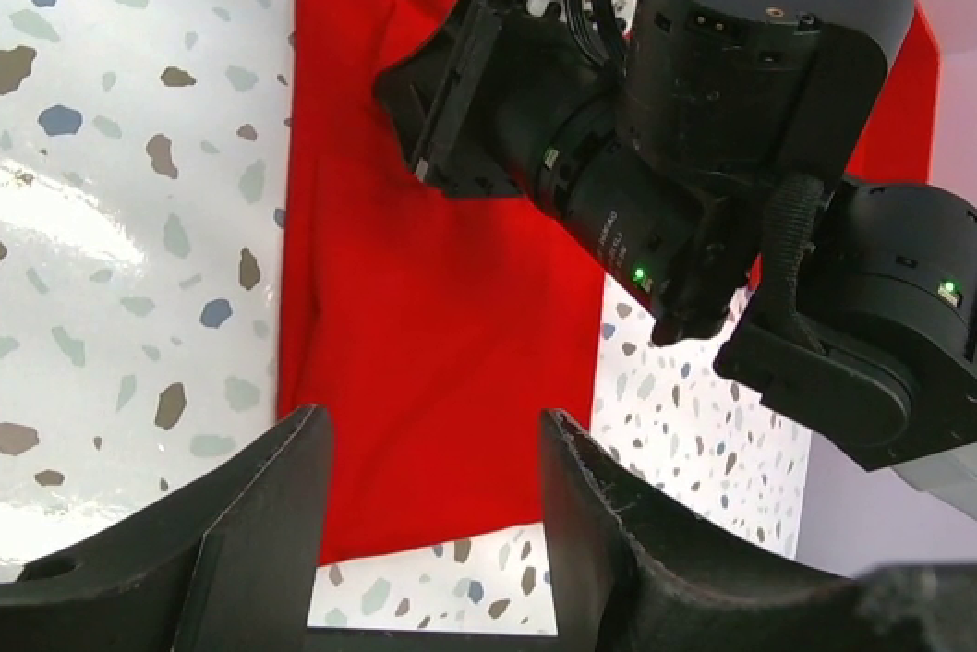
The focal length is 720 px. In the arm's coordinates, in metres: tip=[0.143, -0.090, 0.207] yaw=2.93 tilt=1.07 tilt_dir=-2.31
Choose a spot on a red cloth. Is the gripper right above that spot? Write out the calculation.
Red cloth: at (442, 318)
Spot straight below the gripper: (114, 376)
Gap right in the picture ≈ 0.173 m
Gap up in the picture ≈ 0.026 m
Picture right, in the arm's axes = (cos(yaw), sin(yaw)) = (cos(2.93), sin(2.93)) = (-0.978, 0.210)
Picture up, in the arm's axes = (-sin(yaw), cos(yaw)) = (-0.210, -0.978)
Move = gap right × picture right + gap up × picture up = 0.173 × (-0.978, 0.210) + 0.026 × (-0.210, -0.978) = (-0.175, 0.011) m
New position = tip + move = (0.143, -0.090) + (-0.175, 0.011) = (-0.032, -0.079) m
Distance to move = √((-0.175)² + 0.011²) = 0.175 m
Lined up (within 0.02 m)? 0.175 ≥ 0.02, so no
